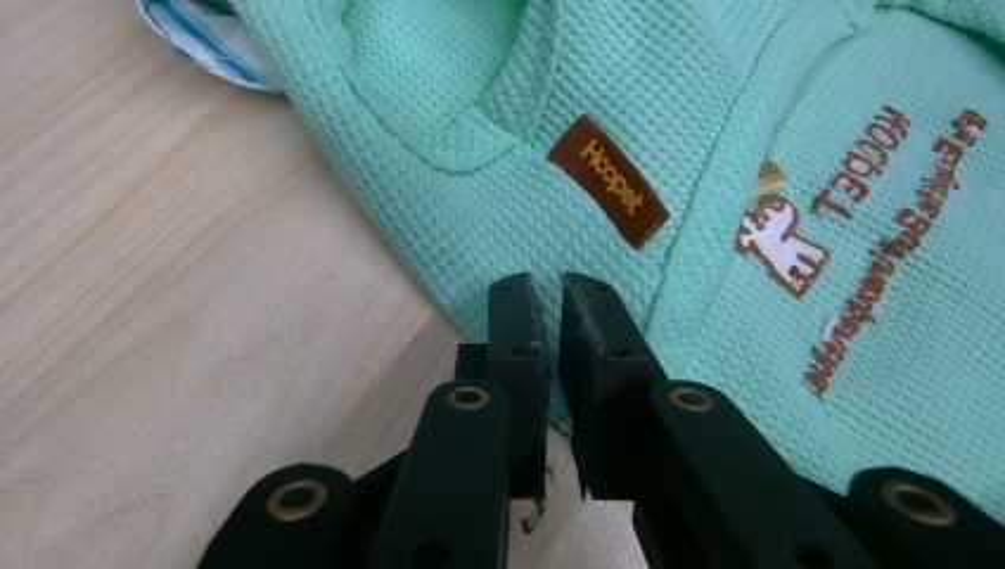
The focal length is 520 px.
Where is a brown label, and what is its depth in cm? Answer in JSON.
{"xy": [589, 155], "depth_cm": 10.2}
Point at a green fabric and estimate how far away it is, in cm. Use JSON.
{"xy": [444, 88], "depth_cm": 10.7}
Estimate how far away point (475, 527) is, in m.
0.050
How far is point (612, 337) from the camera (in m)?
0.078
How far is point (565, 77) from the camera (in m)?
0.102
